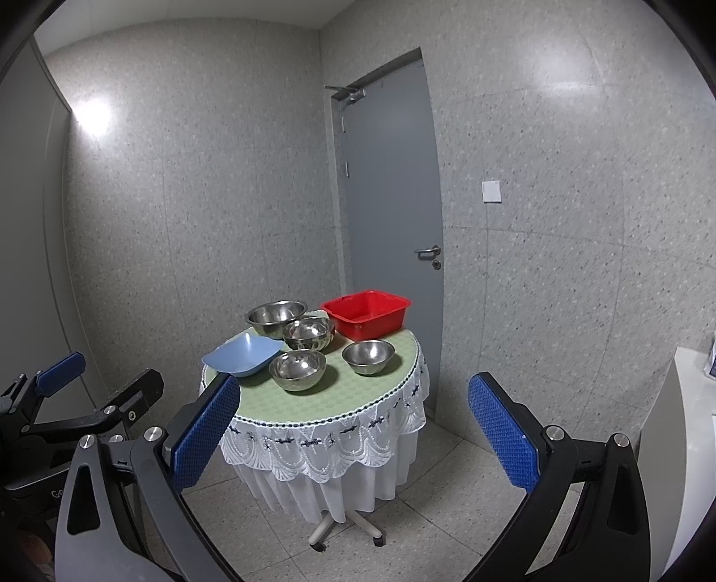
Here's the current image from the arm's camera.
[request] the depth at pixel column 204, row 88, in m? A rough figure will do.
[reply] 1.11 metres.
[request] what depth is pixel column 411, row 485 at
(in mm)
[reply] 1061 millimetres.
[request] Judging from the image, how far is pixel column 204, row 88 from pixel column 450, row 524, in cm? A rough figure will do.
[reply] 257 centimetres.
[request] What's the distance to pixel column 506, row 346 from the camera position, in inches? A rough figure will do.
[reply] 41 inches.
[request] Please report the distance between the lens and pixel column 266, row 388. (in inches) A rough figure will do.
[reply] 22 inches.
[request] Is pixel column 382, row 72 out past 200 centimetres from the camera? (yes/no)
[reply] No.
